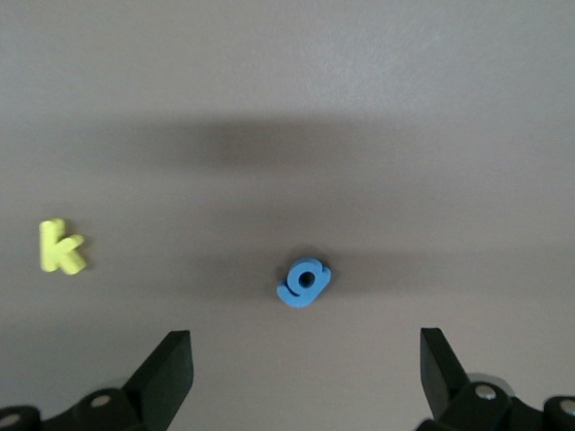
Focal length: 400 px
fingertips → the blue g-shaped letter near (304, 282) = 9 cm
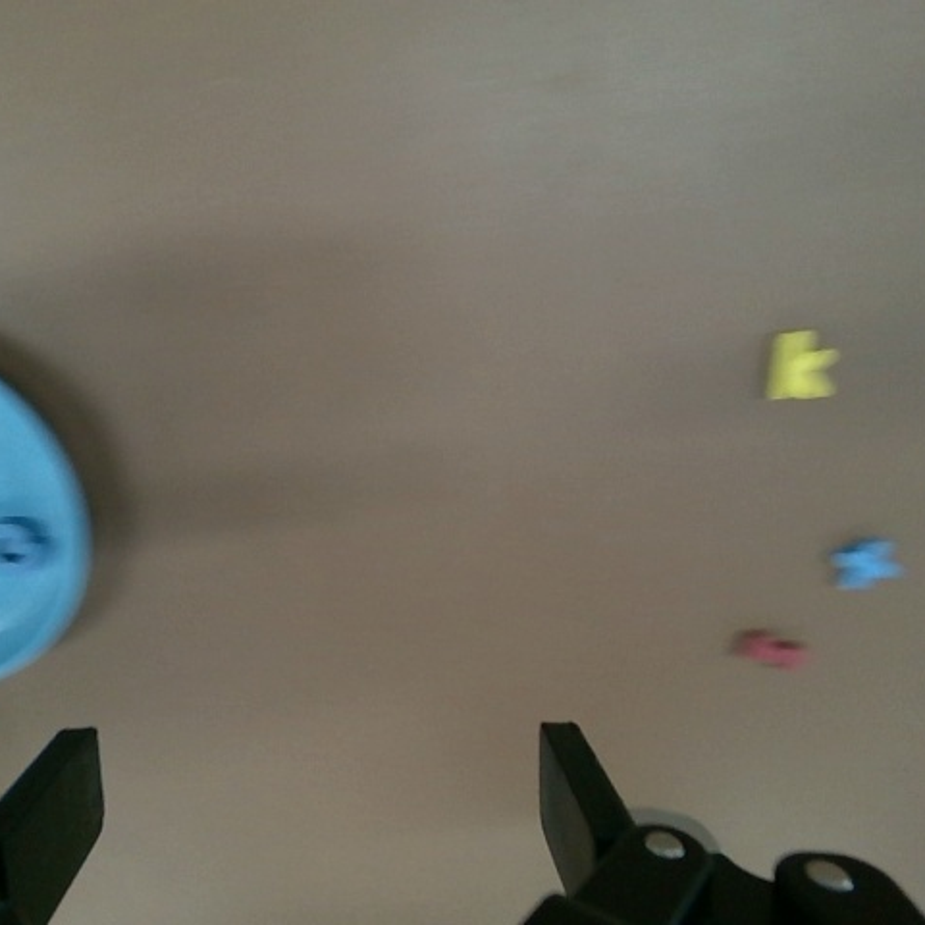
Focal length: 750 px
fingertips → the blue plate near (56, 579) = 27 cm
